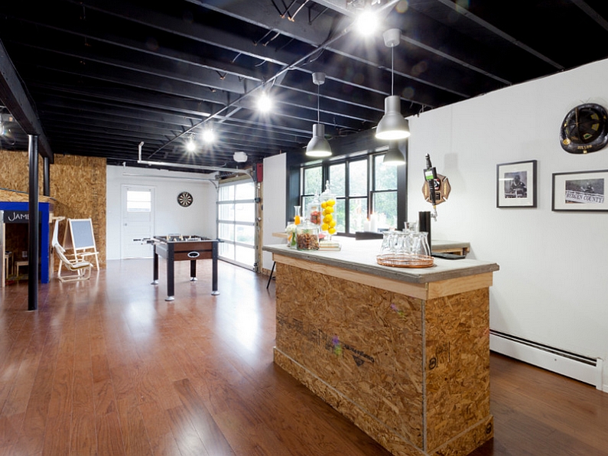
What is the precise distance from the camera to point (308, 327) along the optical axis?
8.54ft

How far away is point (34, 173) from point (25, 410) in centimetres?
333

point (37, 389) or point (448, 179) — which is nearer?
point (37, 389)

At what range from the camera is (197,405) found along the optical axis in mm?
2328

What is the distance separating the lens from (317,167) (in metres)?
6.74

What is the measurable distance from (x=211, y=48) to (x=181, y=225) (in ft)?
27.2

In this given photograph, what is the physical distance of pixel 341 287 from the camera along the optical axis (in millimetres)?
2270

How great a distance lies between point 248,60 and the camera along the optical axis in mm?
3302

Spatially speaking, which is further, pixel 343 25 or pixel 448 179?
pixel 448 179

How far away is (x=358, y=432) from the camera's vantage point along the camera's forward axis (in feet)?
6.85

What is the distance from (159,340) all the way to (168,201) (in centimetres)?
761

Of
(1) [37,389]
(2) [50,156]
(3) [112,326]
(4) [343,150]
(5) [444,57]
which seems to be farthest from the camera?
(2) [50,156]

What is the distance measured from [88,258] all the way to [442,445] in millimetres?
8793

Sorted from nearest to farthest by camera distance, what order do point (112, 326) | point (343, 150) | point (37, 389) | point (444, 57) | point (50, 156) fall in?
point (37, 389) < point (444, 57) < point (112, 326) < point (343, 150) < point (50, 156)

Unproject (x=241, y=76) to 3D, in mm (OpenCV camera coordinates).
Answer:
(-610, -1464, 3354)

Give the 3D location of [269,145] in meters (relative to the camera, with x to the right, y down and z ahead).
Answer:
(-0.68, -1.62, 6.82)

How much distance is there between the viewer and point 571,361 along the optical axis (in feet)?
9.60

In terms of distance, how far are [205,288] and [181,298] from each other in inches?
31.6

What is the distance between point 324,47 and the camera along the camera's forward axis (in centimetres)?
274

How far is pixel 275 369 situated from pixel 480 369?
5.21 feet

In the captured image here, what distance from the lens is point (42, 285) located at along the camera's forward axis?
5934mm

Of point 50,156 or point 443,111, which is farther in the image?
point 50,156

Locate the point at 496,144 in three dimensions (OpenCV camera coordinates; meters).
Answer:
(1.87, -0.81, 3.45)
